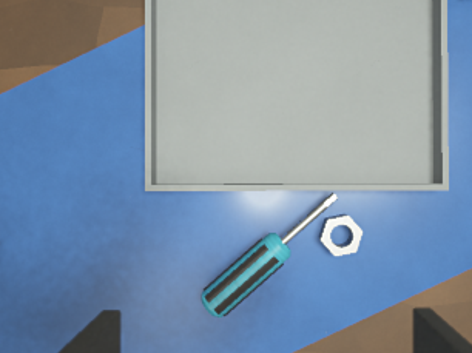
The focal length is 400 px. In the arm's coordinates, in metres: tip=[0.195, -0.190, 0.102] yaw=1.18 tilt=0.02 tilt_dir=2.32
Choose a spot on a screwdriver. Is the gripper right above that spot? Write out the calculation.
Screwdriver: pixel (255, 267)
Going straight down, the gripper lands at: (262, 242)
Gap right in the picture ≈ -0.006 m
Gap up in the picture ≈ -0.015 m
Picture right, in the arm's axes = (cos(yaw), sin(yaw)) = (cos(1.18), sin(1.18)) = (0.381, 0.925)
Picture up, in the arm's axes = (-sin(yaw), cos(yaw)) = (-0.925, 0.381)
Move = gap right × picture right + gap up × picture up = -0.006 × (0.381, 0.925) + (-0.015) × (-0.925, 0.381) = (0.012, -0.011) m
Goal = tip + move = (0.195, -0.190) + (0.012, -0.011) = (0.207, -0.201) m
Length of the move = √(0.012² + (-0.011)²) = 0.016 m
Lined up (within 0.02 m)? 0.016 < 0.02, so yes
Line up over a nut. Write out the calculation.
Nut: pixel (347, 242)
Going straight down, the gripper lands at: (262, 242)
Gap right in the picture ≈ 0.061 m
Gap up in the picture ≈ -0.003 m
Picture right, in the arm's axes = (cos(yaw), sin(yaw)) = (cos(1.18), sin(1.18)) = (0.381, 0.925)
Picture up, in the arm's axes = (-sin(yaw), cos(yaw)) = (-0.925, 0.381)
Move = gap right × picture right + gap up × picture up = 0.061 × (0.381, 0.925) + (-0.003) × (-0.925, 0.381) = (0.026, 0.055) m
Goal = tip + move = (0.195, -0.190) + (0.026, 0.055) = (0.221, -0.135) m
Length of the move = √(0.026² + 0.055²) = 0.061 m
Lined up to begin with (within 0.02 m)? 0.061 ≥ 0.02, so no
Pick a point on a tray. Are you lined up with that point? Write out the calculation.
Tray: pixel (296, 31)
Going straight down, the gripper lands at: (262, 242)
Gap right in the picture ≈ 0.028 m
Gap up in the picture ≈ 0.151 m
Picture right, in the arm's axes = (cos(yaw), sin(yaw)) = (cos(1.18), sin(1.18)) = (0.381, 0.925)
Picture up, in the arm's axes = (-sin(yaw), cos(yaw)) = (-0.925, 0.381)
Move = gap right × picture right + gap up × picture up = 0.028 × (0.381, 0.925) + 0.151 × (-0.925, 0.381) = (-0.129, 0.083) m
Goal = tip + move = (0.195, -0.190) + (-0.129, 0.083) = (0.066, -0.107) m
Length of the move = √((-0.129)² + 0.083²) = 0.153 m
Lined up (within 0.02 m)? 0.153 ≥ 0.02, so no
